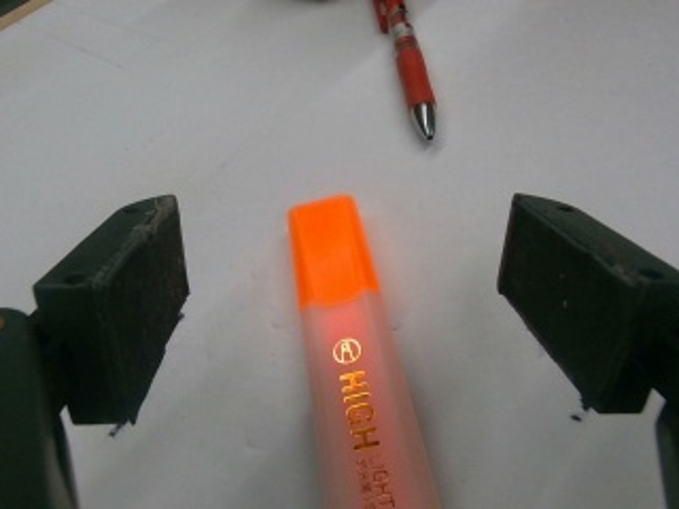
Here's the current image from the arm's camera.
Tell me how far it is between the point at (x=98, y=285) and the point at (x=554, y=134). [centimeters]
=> 16.1cm
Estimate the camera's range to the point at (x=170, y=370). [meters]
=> Depth: 0.139m.
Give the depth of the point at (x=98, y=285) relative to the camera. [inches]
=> It's about 2.7in away.
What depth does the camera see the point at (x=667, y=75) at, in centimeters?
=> About 17.8cm from the camera.
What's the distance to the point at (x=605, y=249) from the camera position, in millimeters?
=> The camera is 79mm from the point at (x=605, y=249).
